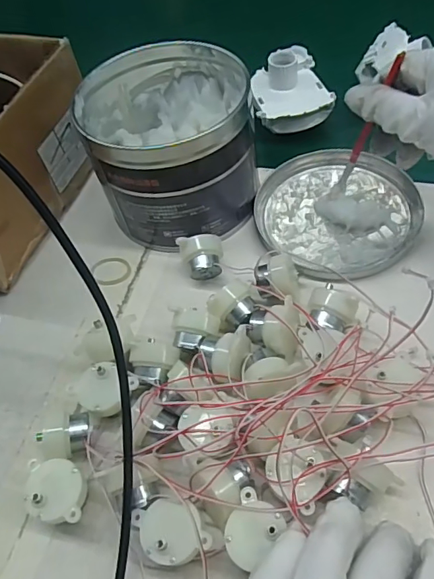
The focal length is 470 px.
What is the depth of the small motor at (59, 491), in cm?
26.9
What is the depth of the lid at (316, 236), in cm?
38.2
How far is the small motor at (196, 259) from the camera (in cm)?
35.4
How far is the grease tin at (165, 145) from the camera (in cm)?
37.4
